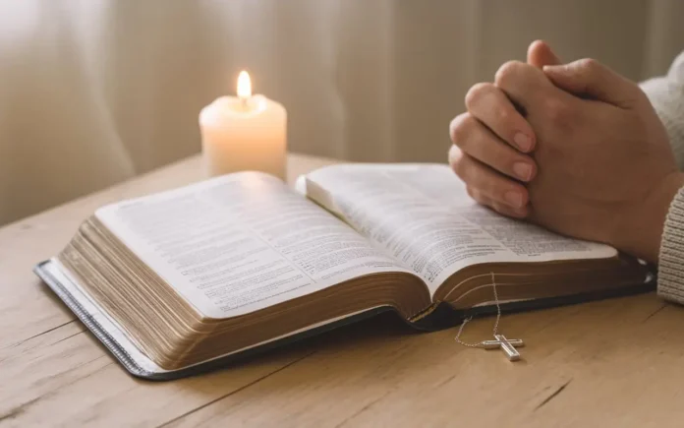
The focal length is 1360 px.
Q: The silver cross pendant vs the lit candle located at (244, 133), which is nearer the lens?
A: The silver cross pendant
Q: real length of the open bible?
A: 33.2cm
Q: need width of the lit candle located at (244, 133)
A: 7.2cm
